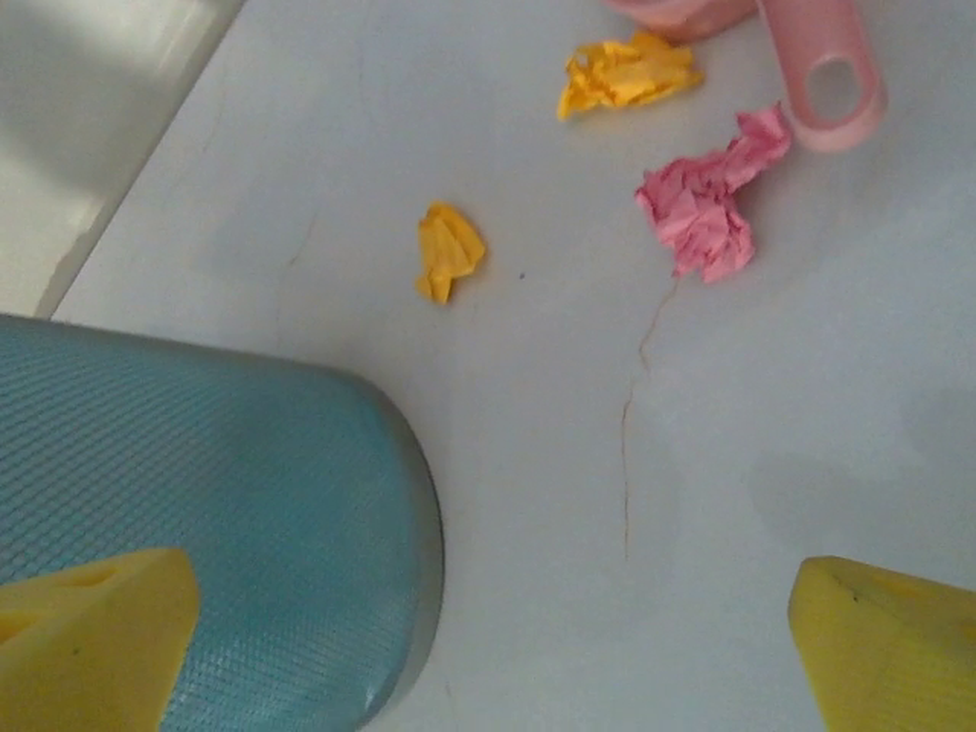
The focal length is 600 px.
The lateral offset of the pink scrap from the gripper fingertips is 2.7 inches right.
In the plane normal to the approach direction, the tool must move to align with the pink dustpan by 4.1 inches right and 3.2 inches up.
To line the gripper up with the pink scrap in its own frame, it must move 1.2 inches up.
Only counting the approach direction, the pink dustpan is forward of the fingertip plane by 5.8 inches.
